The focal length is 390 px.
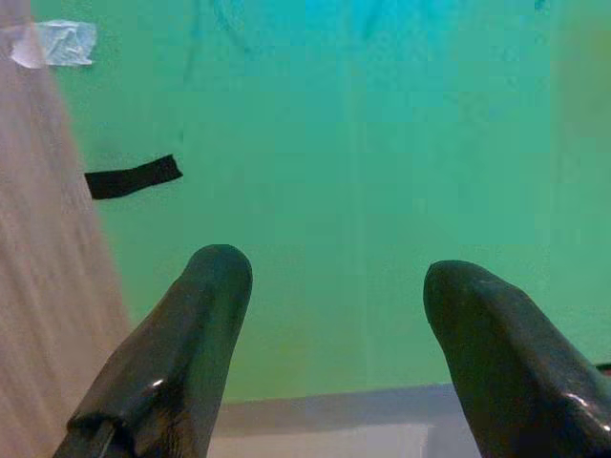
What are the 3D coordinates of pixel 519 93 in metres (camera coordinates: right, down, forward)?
(0.130, -0.083, 0.238)

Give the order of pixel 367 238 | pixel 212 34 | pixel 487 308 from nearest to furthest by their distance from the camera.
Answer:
pixel 487 308, pixel 212 34, pixel 367 238

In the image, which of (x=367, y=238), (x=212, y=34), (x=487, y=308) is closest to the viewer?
(x=487, y=308)

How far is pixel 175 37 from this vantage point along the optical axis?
226mm

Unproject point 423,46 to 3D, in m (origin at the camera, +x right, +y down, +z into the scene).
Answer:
(0.068, -0.107, 0.229)

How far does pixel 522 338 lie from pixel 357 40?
20.8 cm

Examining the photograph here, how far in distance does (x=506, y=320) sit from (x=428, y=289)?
1.25 inches

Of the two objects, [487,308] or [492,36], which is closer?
[487,308]

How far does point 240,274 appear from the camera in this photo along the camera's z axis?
9.2 centimetres

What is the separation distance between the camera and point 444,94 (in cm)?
23.7

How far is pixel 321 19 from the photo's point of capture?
224mm

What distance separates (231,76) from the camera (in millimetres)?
233

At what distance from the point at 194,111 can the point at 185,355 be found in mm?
207

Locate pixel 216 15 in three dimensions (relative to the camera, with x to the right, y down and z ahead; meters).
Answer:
(-0.053, -0.122, 0.222)

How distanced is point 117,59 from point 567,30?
266 mm

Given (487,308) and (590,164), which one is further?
(590,164)

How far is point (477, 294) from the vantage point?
0.08 meters

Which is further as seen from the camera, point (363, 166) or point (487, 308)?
point (363, 166)

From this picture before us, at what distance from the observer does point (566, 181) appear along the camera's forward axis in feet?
0.83

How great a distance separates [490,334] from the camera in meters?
0.07

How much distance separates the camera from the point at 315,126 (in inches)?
9.51

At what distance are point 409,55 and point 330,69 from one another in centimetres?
4.7

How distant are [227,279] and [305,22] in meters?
0.19
